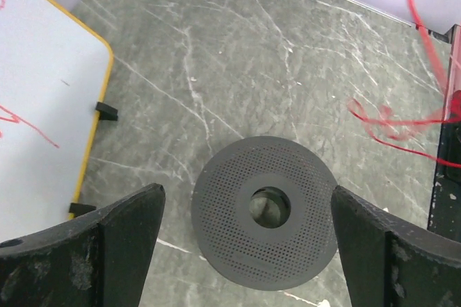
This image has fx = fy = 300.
How far forward of the tool tip is the black perforated plastic spool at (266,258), along the tool axis, in meters? No need to be exact. Answer in JSON. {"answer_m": 0.05}
Approach-axis distance from fingertips to the whiteboard at (39,59), please. In meters, please. No need to be exact. Answer in JSON. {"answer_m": 0.25}
Tell me the sideways distance I'd have to cover to line up with the whiteboard at (39,59). In meters, please. No need to be exact. Answer in JSON. Use signs: + is right. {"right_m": -0.27}
